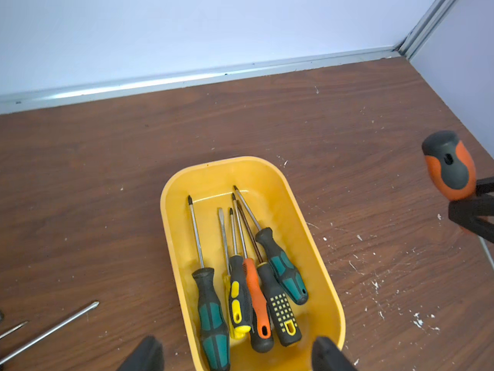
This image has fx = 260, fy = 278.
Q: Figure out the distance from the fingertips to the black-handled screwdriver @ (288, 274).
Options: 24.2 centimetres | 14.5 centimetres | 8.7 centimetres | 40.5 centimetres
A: 24.2 centimetres
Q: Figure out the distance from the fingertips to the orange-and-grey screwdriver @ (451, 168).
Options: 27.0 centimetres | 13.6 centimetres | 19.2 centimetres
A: 19.2 centimetres
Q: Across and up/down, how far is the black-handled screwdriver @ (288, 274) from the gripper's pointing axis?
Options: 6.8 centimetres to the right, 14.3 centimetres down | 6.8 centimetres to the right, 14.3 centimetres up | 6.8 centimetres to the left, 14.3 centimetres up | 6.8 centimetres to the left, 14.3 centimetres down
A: 6.8 centimetres to the right, 14.3 centimetres down
